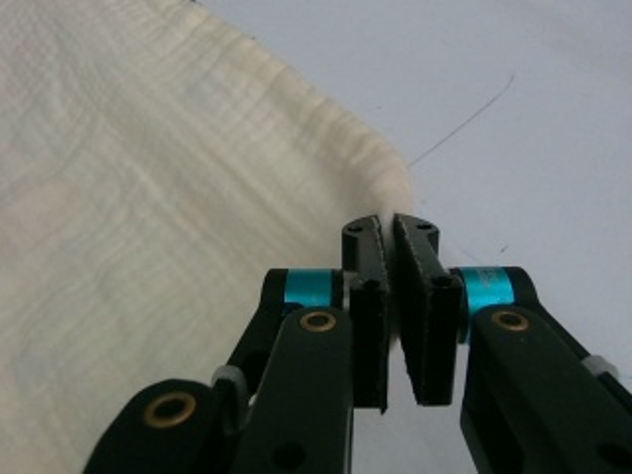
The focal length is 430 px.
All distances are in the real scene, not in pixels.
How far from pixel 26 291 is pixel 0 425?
4.9 cm

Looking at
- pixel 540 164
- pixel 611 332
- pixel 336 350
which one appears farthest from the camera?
pixel 540 164

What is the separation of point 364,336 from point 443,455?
85mm

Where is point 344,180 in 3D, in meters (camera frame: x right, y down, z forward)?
(0.010, -0.020, 0.150)

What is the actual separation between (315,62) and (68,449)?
198mm

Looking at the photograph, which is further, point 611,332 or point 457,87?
point 457,87

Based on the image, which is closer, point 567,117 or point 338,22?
point 567,117

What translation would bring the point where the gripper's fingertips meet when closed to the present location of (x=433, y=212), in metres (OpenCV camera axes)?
(0.034, -0.017, 0.065)

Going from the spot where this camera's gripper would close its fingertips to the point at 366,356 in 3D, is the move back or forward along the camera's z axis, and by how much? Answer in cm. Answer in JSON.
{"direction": "back", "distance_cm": 3.5}

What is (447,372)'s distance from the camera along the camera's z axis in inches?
3.04

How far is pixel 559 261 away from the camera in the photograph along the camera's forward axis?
0.163m

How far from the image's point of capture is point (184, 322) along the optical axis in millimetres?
163

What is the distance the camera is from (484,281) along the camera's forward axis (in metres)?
0.078

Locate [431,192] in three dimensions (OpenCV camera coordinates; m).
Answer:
(0.050, -0.019, 0.182)

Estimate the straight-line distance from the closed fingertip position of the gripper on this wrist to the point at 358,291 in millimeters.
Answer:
38

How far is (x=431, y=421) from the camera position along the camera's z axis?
0.140 m

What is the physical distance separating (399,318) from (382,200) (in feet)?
0.158

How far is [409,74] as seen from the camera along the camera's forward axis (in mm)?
217

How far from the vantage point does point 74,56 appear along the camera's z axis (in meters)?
0.237

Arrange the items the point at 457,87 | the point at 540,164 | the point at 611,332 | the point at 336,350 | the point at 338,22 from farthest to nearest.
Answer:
the point at 338,22 > the point at 457,87 > the point at 540,164 > the point at 611,332 > the point at 336,350

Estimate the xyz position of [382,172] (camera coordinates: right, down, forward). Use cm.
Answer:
(2.1, -2.1, 13.7)

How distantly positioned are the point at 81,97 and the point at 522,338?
0.236 meters

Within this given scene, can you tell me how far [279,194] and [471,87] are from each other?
0.117m

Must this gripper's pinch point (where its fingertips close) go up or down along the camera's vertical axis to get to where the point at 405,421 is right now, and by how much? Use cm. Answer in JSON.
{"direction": "down", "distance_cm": 5.5}

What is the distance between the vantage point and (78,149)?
207mm

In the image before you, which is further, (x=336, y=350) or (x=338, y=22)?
(x=338, y=22)

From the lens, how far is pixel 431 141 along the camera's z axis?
0.195 meters
